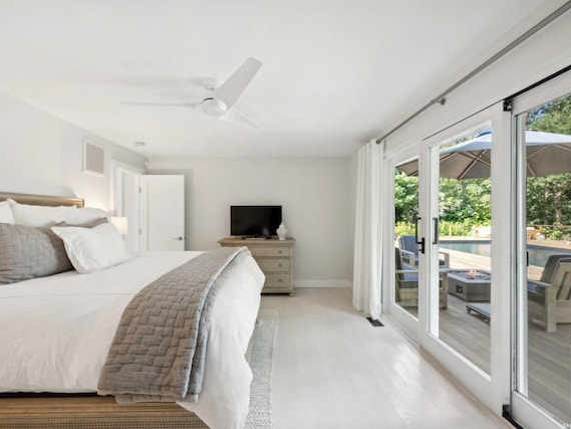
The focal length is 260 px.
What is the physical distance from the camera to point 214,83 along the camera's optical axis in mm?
1950

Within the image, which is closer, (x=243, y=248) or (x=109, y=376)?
(x=109, y=376)

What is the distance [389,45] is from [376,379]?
232cm

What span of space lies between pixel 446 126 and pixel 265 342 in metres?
2.49

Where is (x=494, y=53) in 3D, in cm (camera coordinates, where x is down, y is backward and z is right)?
(-97, -163, 126)

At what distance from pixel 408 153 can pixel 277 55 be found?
6.05 feet

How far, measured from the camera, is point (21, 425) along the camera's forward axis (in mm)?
1178

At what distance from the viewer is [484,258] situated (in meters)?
1.89

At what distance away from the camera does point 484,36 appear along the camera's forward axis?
1545mm

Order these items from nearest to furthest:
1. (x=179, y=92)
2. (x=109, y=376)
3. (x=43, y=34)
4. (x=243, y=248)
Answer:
(x=109, y=376) < (x=43, y=34) < (x=179, y=92) < (x=243, y=248)

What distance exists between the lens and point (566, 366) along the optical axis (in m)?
1.45

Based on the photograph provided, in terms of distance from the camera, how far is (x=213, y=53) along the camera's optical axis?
1.65 metres

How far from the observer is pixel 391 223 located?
3294 mm

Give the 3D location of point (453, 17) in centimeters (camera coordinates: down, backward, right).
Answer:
(-102, -139, 87)

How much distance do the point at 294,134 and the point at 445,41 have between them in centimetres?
197

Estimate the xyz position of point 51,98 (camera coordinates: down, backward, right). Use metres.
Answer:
(-1.01, -2.26, -2.05)

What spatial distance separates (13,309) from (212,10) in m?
1.75

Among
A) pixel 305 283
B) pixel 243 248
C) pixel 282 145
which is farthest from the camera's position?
pixel 305 283

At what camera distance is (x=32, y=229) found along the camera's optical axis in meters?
1.78

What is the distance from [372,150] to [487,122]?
61.7 inches

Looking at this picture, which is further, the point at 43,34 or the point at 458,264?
the point at 458,264

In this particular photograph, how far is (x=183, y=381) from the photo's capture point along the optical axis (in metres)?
1.09

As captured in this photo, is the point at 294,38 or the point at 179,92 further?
the point at 179,92
